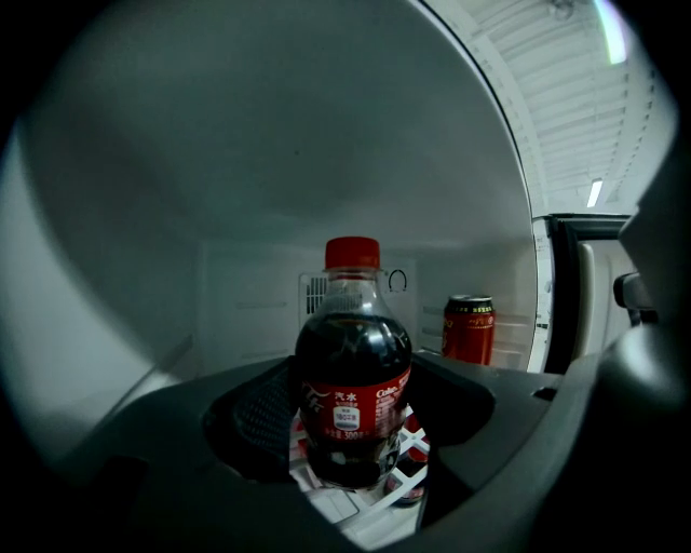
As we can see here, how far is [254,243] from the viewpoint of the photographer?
16.6 cm

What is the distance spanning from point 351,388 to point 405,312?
0.26m

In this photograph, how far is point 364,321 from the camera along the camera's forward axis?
66 millimetres

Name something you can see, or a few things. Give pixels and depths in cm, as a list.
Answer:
- rounded plastic cola bottle (354, 352): 5.8 cm

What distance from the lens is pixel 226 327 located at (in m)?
0.15

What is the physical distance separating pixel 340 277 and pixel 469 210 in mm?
104

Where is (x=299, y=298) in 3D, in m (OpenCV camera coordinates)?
(-0.059, 0.030, 0.197)

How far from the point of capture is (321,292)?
212mm

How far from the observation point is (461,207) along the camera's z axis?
9.4 centimetres

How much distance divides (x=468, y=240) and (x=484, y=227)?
49 millimetres

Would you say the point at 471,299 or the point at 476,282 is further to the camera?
the point at 476,282

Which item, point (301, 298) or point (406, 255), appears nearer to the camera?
point (301, 298)

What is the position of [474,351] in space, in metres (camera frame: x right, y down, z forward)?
(0.147, 0.089, 0.150)

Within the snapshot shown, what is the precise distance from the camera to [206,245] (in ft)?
0.44

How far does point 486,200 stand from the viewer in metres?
0.08

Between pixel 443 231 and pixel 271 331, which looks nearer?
pixel 443 231

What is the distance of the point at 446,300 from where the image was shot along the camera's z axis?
255mm

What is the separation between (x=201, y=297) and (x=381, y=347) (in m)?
0.18
